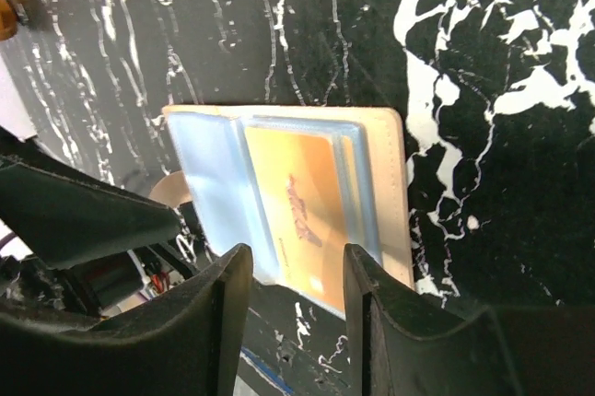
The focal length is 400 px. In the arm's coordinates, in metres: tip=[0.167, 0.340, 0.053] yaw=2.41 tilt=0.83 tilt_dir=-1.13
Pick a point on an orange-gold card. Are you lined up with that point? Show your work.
Orange-gold card: at (291, 156)
Where the gripper would land if lowered straight down: (337, 226)
Offset right in the picture ≈ -0.025 m
Offset up in the picture ≈ 0.023 m
Picture right, in the arm's axes = (cos(yaw), sin(yaw)) = (cos(2.41), sin(2.41)) = (-0.744, 0.668)
Picture up, in the arm's axes = (-sin(yaw), cos(yaw)) = (-0.668, -0.744)
Move = offset right × picture right + offset up × picture up = -0.025 × (-0.744, 0.668) + 0.023 × (-0.668, -0.744) = (0.003, -0.034) m
New position = tip + move = (0.167, 0.340) + (0.003, -0.034) = (0.170, 0.306) m
Length of the move = √(0.003² + (-0.034)²) = 0.034 m
Lined up (within 0.02 m)? 0.034 ≥ 0.02, so no
